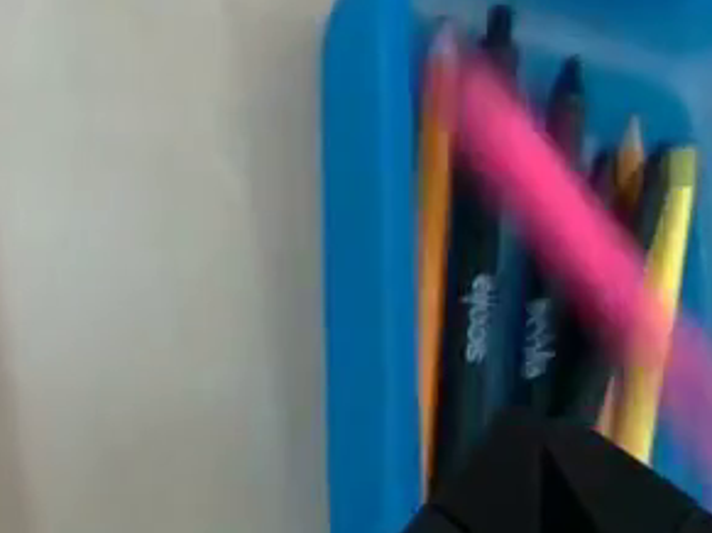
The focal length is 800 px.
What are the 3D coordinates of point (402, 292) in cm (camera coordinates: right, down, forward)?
(0.9, 0.5, 13.9)

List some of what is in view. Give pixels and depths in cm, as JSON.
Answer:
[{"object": "pink pen", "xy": [608, 260], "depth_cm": 17.8}]

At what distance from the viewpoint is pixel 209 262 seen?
6.05 inches

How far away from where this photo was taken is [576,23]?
188 millimetres

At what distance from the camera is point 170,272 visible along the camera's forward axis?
15.0 cm

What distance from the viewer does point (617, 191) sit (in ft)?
0.650

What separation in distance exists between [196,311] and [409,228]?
0.142 feet

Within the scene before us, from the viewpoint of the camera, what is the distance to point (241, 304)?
156 millimetres

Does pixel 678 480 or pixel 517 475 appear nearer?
pixel 517 475

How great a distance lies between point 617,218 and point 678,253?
0.019 metres

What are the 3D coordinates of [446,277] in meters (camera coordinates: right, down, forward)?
(0.019, 0.002, 0.165)

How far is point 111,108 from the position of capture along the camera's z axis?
0.484 feet

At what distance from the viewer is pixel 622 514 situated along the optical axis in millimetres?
69

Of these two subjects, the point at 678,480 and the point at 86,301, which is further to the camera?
the point at 678,480

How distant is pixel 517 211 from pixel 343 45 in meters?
0.052

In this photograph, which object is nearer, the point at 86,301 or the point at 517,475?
the point at 517,475

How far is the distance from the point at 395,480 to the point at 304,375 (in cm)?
3.4

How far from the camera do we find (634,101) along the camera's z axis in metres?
0.208
